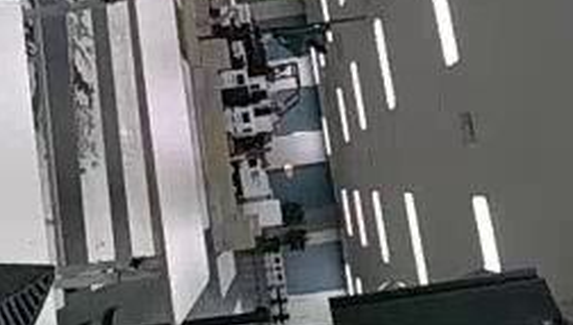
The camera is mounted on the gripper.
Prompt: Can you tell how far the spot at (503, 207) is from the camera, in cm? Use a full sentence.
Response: The spot at (503, 207) has a depth from the camera of 399.5 cm.

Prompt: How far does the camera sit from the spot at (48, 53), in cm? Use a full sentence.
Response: The spot at (48, 53) has a depth from the camera of 233.0 cm.

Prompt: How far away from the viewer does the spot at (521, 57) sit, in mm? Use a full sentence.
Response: The camera sees the spot at (521, 57) at a depth of 3333 mm.

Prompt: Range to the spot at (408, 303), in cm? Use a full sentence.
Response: Along the camera's viewing axis, the spot at (408, 303) is 175.1 cm out.

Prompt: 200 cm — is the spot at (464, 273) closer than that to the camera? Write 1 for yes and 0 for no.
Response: 0

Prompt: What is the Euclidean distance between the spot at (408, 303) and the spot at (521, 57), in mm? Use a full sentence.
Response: The distance from the spot at (408, 303) to the spot at (521, 57) is 2251 mm.

